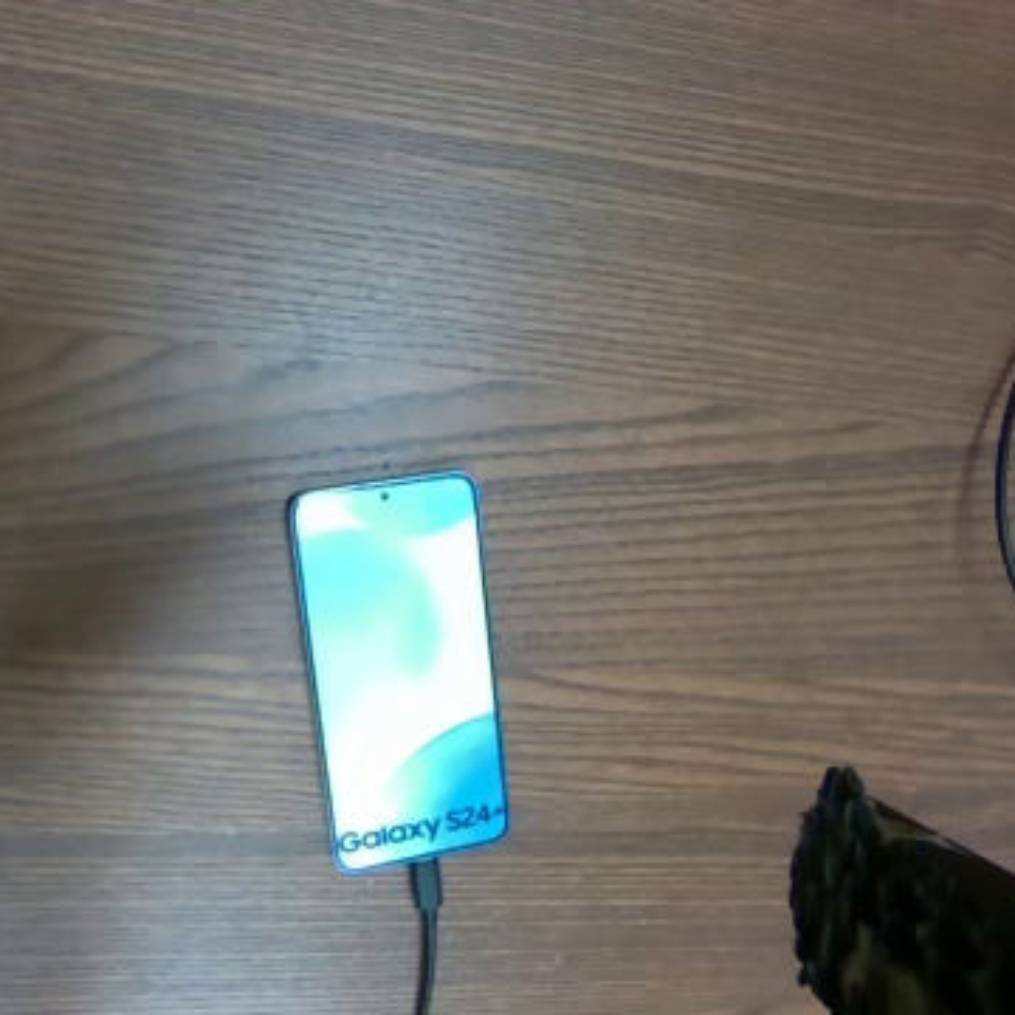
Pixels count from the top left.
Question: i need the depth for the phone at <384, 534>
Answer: 36.0 centimeters

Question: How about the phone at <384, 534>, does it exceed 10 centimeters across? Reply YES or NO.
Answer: NO

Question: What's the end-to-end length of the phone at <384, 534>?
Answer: 15.7 centimeters

